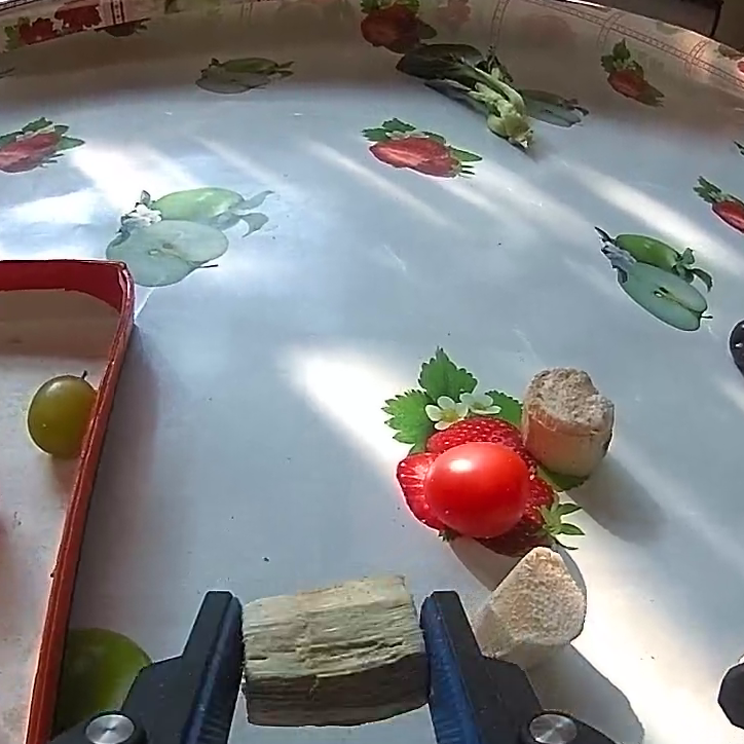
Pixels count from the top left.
If I crop a thin strip at a time from the left side, which of the tomato near <477, 483> or the green grape-like fruit near <61, 409> stays in the picture longer?
Answer:
The tomato.
If the left and right halves of the photo were swapped, would the green grape-like fruit near <61, 409> end up in the right half?
Answer:
Yes.
